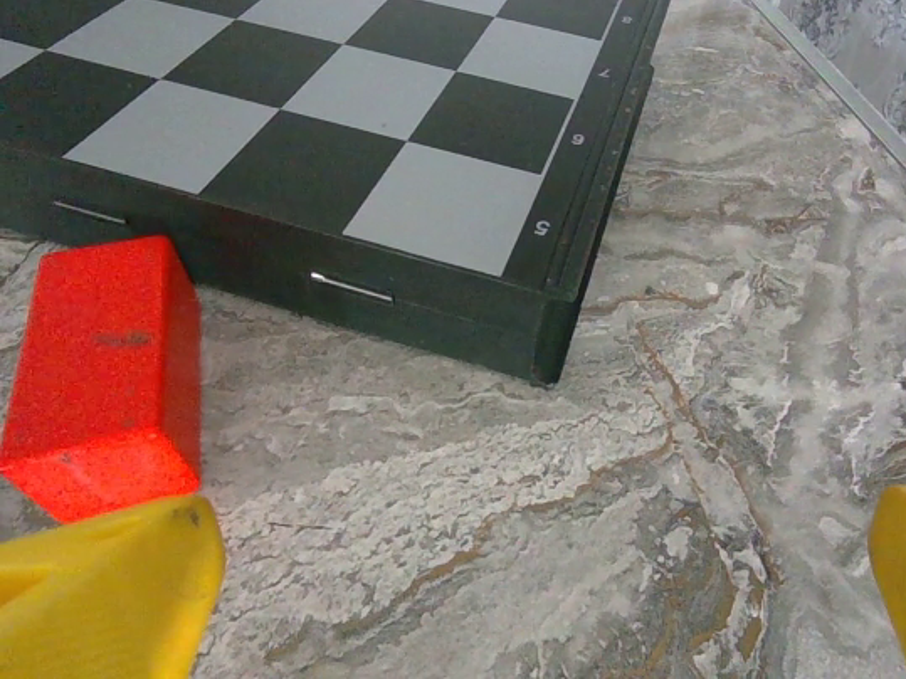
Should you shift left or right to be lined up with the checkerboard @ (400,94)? That's left.
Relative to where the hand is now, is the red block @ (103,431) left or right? My answer: left.
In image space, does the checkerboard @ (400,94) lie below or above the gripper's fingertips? The checkerboard @ (400,94) appears above the gripper's fingertips in the photo.
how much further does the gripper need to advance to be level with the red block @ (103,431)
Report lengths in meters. Approx. 0.038 m.
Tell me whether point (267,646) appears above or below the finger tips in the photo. In the photo, point (267,646) is below the finger tips.
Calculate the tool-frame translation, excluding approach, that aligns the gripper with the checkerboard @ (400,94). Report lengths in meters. It's 0.043 m to the left and 0.036 m up in the gripper's frame.
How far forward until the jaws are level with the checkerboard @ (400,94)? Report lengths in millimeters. Approx. 137 mm.
